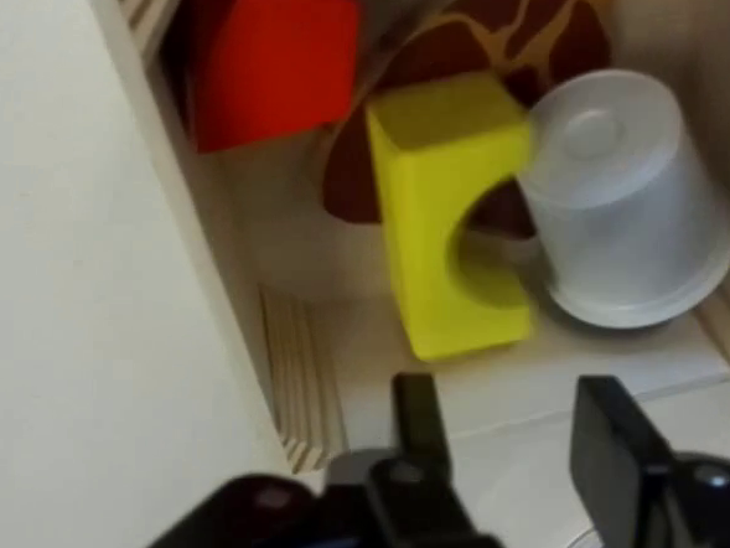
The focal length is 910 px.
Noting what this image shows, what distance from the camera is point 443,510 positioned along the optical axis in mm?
117

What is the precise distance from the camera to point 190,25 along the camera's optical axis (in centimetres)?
17.1

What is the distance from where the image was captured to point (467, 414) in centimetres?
22.4

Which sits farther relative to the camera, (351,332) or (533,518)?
(533,518)

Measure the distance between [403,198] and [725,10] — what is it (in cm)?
8.6

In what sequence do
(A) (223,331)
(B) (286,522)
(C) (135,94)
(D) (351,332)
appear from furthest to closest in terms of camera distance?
(D) (351,332) > (A) (223,331) > (C) (135,94) > (B) (286,522)

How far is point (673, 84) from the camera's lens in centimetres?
23.7

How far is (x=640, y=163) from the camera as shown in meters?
0.196

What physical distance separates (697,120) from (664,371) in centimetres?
6.5

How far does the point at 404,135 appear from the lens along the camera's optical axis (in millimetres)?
199

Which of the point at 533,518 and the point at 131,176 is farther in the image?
the point at 533,518

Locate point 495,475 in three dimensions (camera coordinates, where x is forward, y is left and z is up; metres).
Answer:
(0.325, -0.047, -0.073)

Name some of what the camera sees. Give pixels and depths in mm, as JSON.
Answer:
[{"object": "white cup-shaped pod", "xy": [628, 206], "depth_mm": 199}, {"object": "red block", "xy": [277, 57], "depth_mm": 175}, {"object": "yellow block", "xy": [430, 231], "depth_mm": 207}]

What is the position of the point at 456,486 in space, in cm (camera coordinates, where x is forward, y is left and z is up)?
(32.5, -3.3, -7.7)

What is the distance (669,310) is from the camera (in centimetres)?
21.9

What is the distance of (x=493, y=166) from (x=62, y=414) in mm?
153

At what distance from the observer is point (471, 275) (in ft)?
0.749

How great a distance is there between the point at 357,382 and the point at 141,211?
7.1cm
